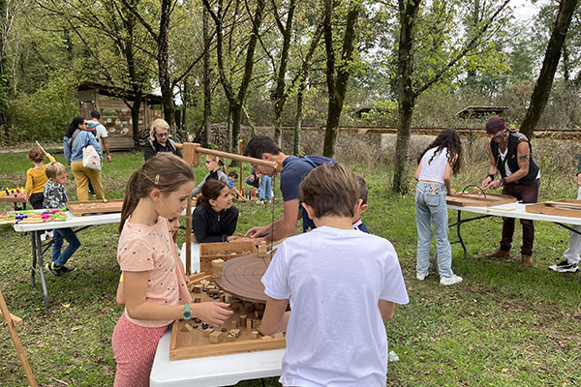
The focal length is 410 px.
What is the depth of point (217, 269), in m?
2.588
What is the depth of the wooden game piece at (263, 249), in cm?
295.7
